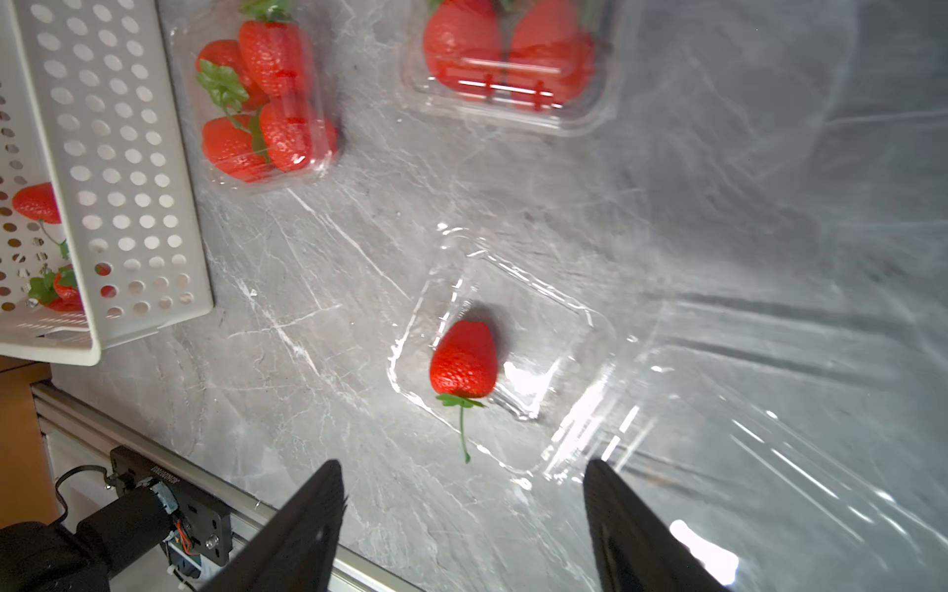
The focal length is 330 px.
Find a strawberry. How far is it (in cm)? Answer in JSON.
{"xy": [462, 44], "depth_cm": 14.6}
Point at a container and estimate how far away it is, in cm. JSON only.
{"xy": [508, 62], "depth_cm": 14.1}
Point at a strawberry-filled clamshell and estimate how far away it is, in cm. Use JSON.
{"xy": [248, 48], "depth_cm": 18.4}
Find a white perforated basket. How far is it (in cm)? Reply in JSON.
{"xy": [90, 134], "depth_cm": 22.4}
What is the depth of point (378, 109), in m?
0.206
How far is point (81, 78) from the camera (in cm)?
22.1
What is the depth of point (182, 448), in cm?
35.9
